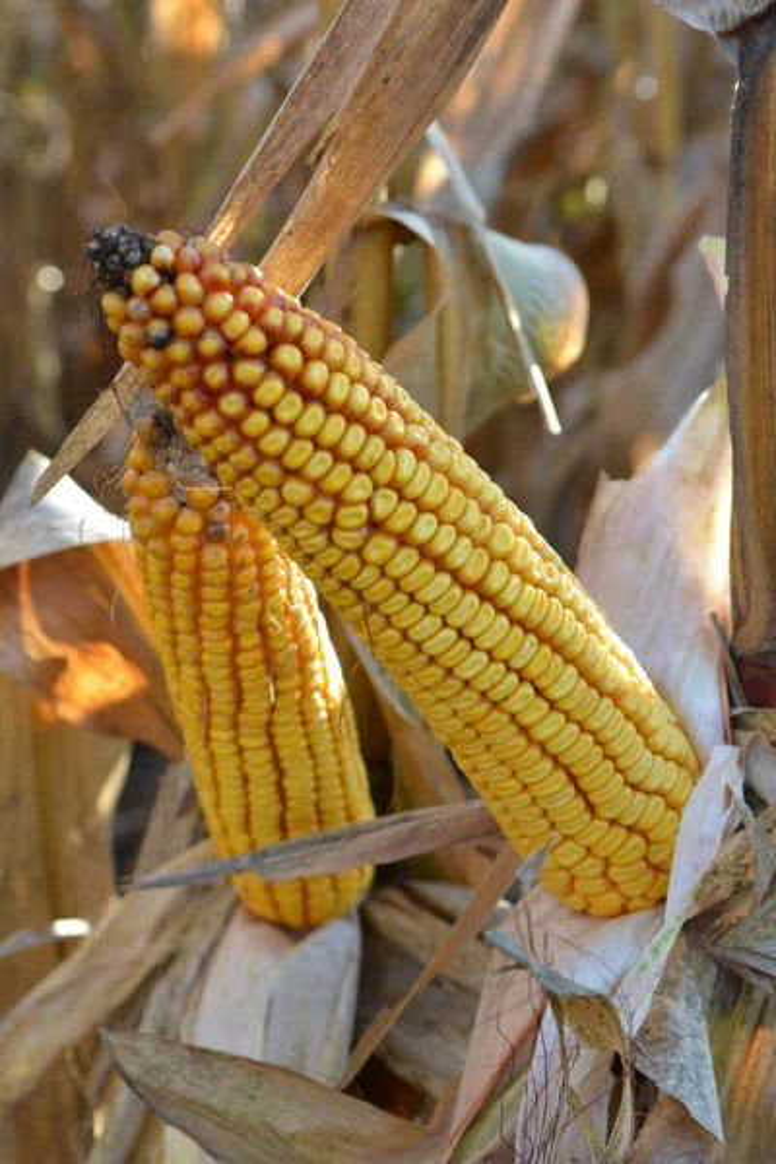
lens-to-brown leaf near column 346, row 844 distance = 44.6 cm
